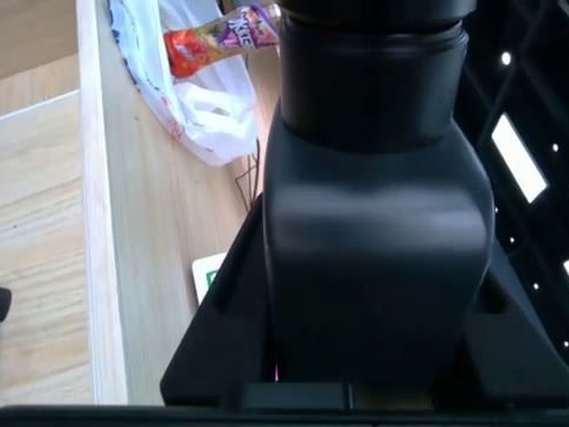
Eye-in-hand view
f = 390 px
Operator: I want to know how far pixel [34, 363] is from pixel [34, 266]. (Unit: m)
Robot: 0.070m.
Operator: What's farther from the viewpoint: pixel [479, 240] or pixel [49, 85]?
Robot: Pixel [49, 85].
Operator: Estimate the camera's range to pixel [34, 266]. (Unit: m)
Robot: 0.308m.
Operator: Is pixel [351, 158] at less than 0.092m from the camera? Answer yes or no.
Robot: Yes.
